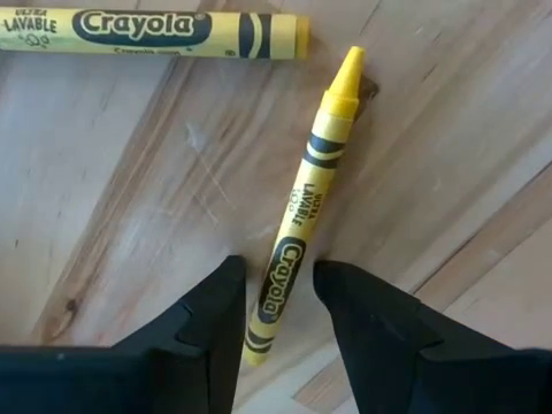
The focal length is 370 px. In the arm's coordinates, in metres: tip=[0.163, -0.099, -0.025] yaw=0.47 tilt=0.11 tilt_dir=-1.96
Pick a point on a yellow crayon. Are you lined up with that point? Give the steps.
Yellow crayon: at (300, 212)
Spot straight below the gripper: (294, 274)
Gap right in the image: about 0.001 m
Gap up in the image: about 0.025 m
Image right, in the arm's axes = (cos(yaw), sin(yaw)) = (cos(0.47), sin(0.47)) = (0.892, 0.453)
Image up, in the arm's axes = (-sin(yaw), cos(yaw)) = (-0.453, 0.892)
Move = gap right * image right + gap up * image up = 0.001 * (0.892, 0.453) + 0.025 * (-0.453, 0.892) = (-0.010, 0.023) m
Target = tip + move = (0.163, -0.099) + (-0.010, 0.023) = (0.153, -0.076) m
Length of the move = sqrt((-0.010)^2 + 0.023^2) = 0.025 m
Lined up (within 0.02 m)? 0.025 >= 0.02, so no
